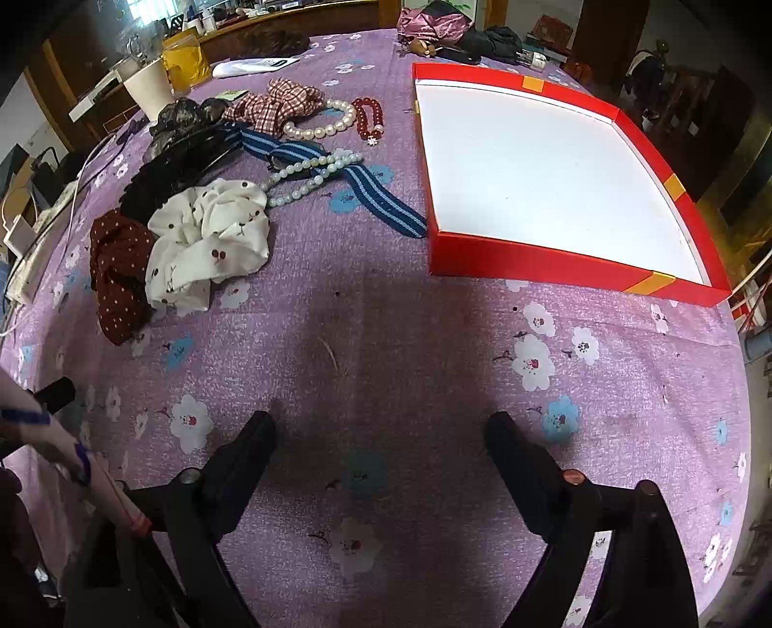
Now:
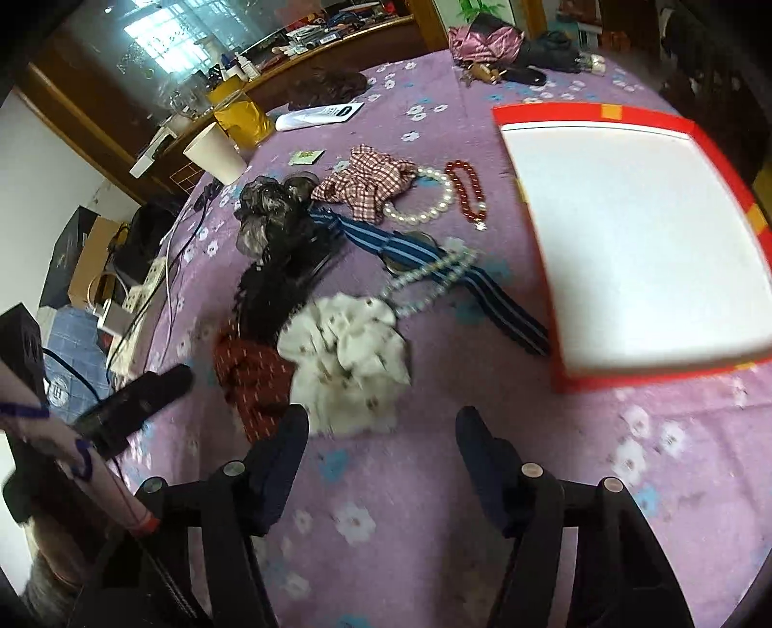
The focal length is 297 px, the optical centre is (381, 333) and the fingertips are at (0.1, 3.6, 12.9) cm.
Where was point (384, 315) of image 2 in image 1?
[256, 196]
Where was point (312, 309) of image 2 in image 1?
[190, 191]
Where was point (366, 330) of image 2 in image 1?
[234, 202]
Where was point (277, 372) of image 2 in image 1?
[141, 242]
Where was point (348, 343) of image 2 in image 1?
[213, 211]
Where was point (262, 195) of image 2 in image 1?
[178, 109]
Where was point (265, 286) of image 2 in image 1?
[154, 180]
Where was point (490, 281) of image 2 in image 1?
[369, 174]
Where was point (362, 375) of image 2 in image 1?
[218, 236]
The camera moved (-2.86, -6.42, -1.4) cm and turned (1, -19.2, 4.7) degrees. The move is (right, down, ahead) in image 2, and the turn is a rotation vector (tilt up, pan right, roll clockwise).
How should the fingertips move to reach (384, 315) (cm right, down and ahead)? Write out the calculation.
In image 1: (256, 196)
Lens distortion: too large to triangulate
Estimated depth ~ 18.7 cm
Right of the camera = (x - centre x) * depth / focal length = (384 - 381) * 18.7 / 297 = 0.2 cm
Down from the camera = (y - centre y) * depth / focal length = (315 - 333) * 18.7 / 297 = -1.1 cm
From the fingertips = (right, down, depth) - fingertips = (0.2, -1.1, 18.7) - (0.1, 3.6, 12.9) = (0.1, -4.7, 5.8) cm
Would closing now pinch that exact spot? no
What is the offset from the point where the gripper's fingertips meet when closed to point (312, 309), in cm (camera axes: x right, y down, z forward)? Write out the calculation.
In image 1: (190, 191)
Lens distortion: too large to triangulate
Estimated depth ~ 19.3 cm
Right of the camera = (x - centre x) * depth / focal length = (312 - 381) * 19.3 / 297 = -4.5 cm
Down from the camera = (y - centre y) * depth / focal length = (309 - 333) * 19.3 / 297 = -1.6 cm
From the fingertips = (right, down, depth) - fingertips = (-4.5, -1.6, 19.3) - (0.1, 3.6, 12.9) = (-4.6, -5.2, 6.4) cm
Would closing now pinch that exact spot? no
